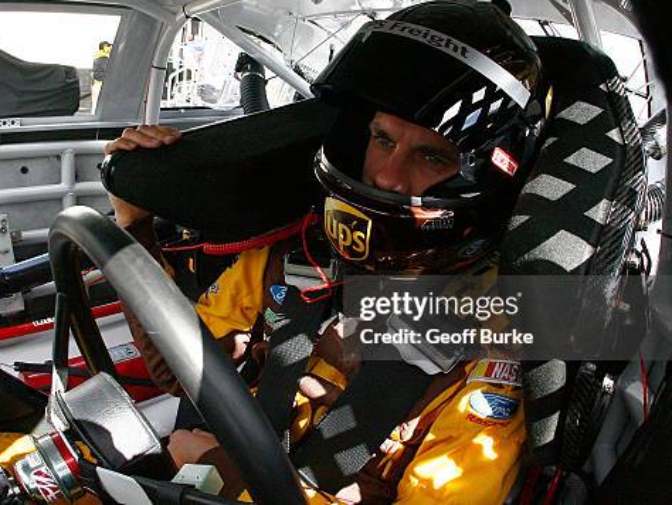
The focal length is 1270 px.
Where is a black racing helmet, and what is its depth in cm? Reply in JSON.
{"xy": [443, 98], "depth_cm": 150.7}
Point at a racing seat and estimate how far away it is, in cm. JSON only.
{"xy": [573, 246], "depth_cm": 138.6}
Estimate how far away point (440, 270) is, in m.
1.568
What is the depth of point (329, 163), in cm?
159.3
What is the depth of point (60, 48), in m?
3.179
